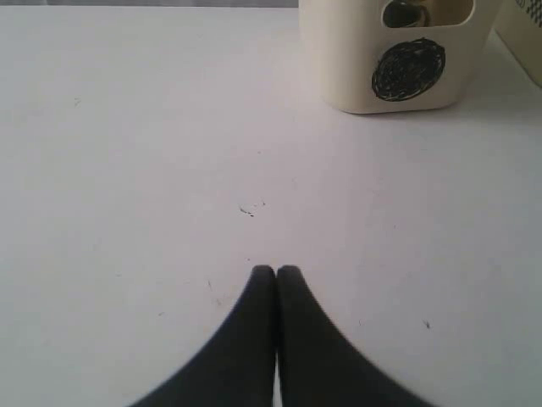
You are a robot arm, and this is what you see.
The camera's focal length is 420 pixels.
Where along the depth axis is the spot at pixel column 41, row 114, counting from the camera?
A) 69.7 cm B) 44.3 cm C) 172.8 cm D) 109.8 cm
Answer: B) 44.3 cm
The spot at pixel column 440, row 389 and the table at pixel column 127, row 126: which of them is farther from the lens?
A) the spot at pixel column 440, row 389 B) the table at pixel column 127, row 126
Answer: B) the table at pixel column 127, row 126
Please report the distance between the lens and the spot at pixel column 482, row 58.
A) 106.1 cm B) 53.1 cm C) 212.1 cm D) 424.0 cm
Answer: B) 53.1 cm
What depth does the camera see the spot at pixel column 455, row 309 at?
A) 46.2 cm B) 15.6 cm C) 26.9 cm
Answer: C) 26.9 cm
